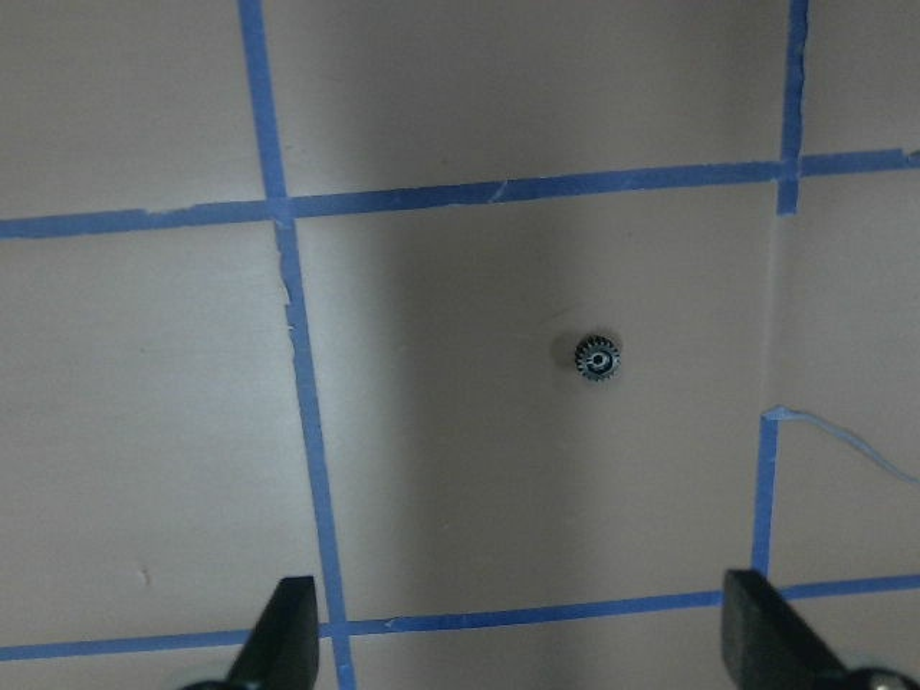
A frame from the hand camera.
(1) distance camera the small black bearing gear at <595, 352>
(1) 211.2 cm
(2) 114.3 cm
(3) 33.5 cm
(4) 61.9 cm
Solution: (3)
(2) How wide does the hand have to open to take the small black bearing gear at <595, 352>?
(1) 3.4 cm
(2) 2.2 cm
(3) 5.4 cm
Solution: (2)
